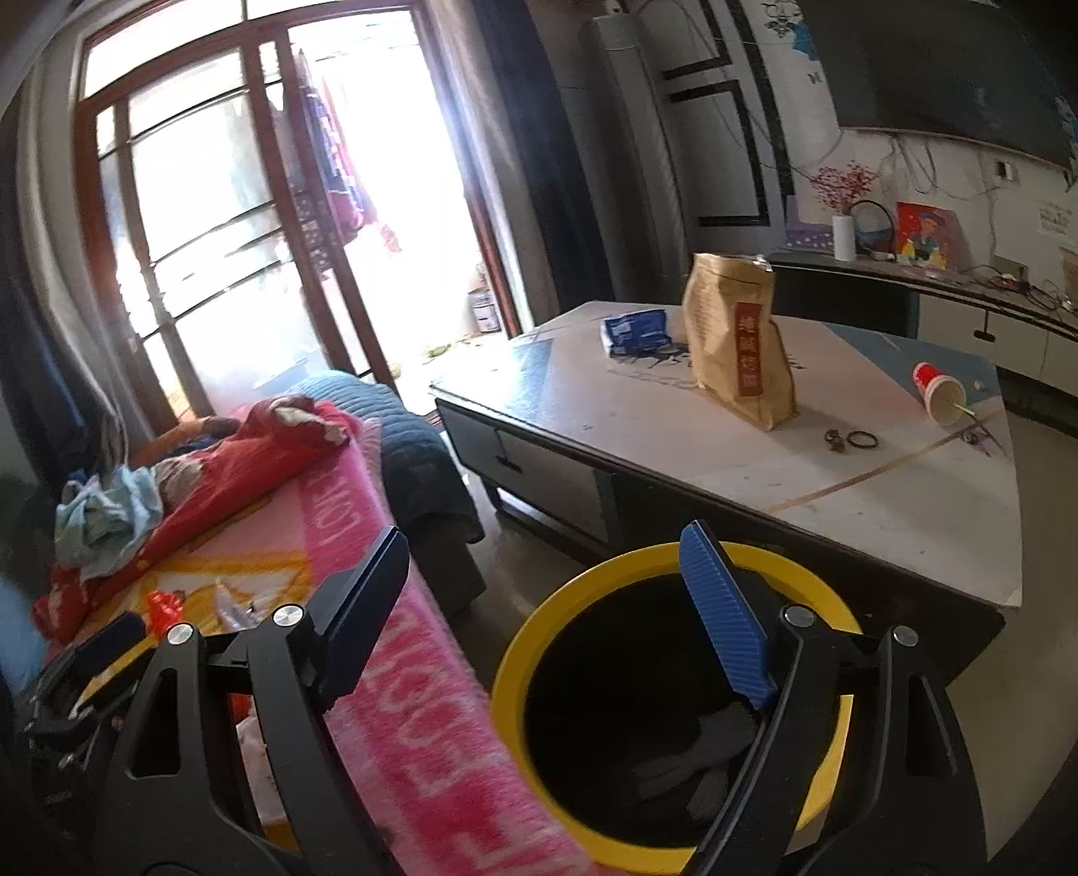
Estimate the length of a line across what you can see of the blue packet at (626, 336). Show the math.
Physical size ≈ 15.6 cm
Edges: (602, 341), (667, 329)
Size in pixels = sqrt((667 - 602)^2 + (341 - 329)^2) = 66 px
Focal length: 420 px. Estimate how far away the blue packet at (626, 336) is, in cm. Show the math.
Distance from the camera = focal length * physical size / size in pixels = 420 * 15.6 / 66 = 99.3 cm
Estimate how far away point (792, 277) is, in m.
1.401
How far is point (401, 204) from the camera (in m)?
2.165
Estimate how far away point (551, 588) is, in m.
0.984
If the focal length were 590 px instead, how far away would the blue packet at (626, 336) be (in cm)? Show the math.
Distance from the camera = focal length * physical size / size in pixels = 590 * 15.6 / 66 = 139.5 cm
